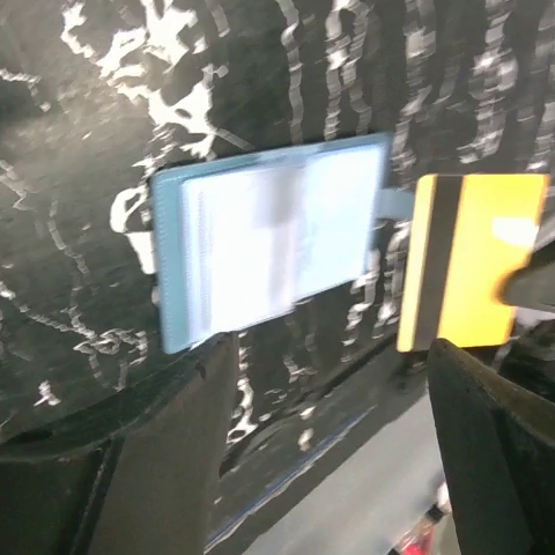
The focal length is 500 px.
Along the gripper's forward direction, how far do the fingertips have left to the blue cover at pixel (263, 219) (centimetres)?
11.6 centimetres
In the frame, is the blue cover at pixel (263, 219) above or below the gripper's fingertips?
above
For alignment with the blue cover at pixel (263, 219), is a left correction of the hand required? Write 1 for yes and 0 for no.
1
